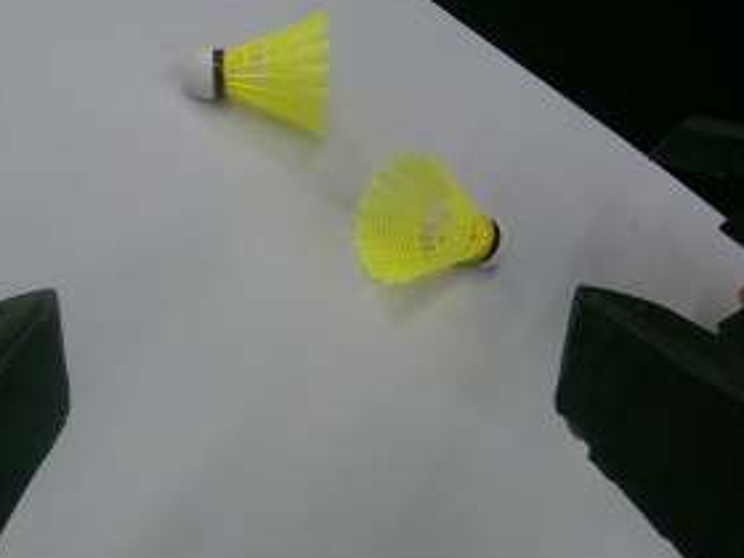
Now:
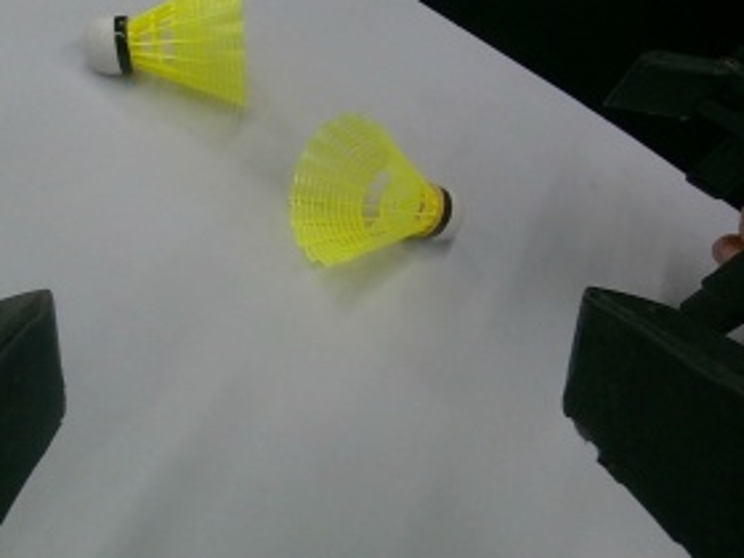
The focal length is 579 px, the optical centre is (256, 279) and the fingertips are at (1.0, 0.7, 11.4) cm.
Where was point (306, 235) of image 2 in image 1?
[368, 254]
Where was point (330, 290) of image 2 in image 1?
[386, 306]
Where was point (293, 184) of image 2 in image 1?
[360, 208]
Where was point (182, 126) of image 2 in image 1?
[263, 148]
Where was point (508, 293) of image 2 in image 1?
[545, 317]
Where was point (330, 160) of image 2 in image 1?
[395, 190]
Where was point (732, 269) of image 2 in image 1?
out of view
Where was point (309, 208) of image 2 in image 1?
[372, 230]
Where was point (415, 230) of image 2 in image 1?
[465, 257]
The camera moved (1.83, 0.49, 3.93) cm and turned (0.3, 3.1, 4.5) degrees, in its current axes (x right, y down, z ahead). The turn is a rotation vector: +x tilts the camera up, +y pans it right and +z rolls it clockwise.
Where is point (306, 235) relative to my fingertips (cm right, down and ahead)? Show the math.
Match in image 1: (368, 254)
Lens distortion: small
Corrected for the turn = (368, 254) rotated by (-0.3, -3.1, -4.5) degrees = (334, 250)
Shift in x = 334 − 306 = 28 px
Pixels from centre = 334 − 256 = 78 px
Depth = (focal length × move right − pixels from centre × move ahead) / shift = (579 × 1.83 − 78 × 3.93) / 28 = (1059.57 − 306.54) / 28 = 753.03 / 28 = 26.9 cm
Right of the camera = (x − centre x) × depth / focal length = (306 − 256) × 26.9 / 579 = 2.3 cm
Down from the camera = (y − centre y) × depth / focal length = (235 − 279) × 26.9 / 579 = -2.0 cm
From the fingertips = (right, down, depth) − fingertips = (2.3, -2.0, 26.9) − (1.0, 0.7, 11.4) = (1.3, -2.7, 15.5) cm
Is that point where the fingertips would close? no
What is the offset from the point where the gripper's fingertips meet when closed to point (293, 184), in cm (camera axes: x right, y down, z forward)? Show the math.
Match in image 1: (360, 208)
Lens distortion: small
Corrected for the turn = (360, 208) rotated by (-0.3, -3.1, -4.5) degrees = (322, 205)
Shift in x = 322 − 293 = 29 px
Pixels from centre = 322 − 256 = 66 px
Depth = (focal length × move right − pixels from centre × move ahead) / shift = (579 × 1.83 − 66 × 3.93) / 29 = (1059.57 − 259.38) / 29 = 800.19 / 29 = 27.6 cm
Right of the camera = (x − centre x) × depth / focal length = (293 − 256) × 27.6 / 579 = 1.8 cm
Down from the camera = (y − centre y) × depth / focal length = (184 − 279) × 27.6 / 579 = -4.5 cm
From the fingertips = (right, down, depth) − fingertips = (1.8, -4.5, 27.6) − (1.0, 0.7, 11.4) = (0.8, -5.2, 16.2) cm
Is that point where the fingertips would close? no
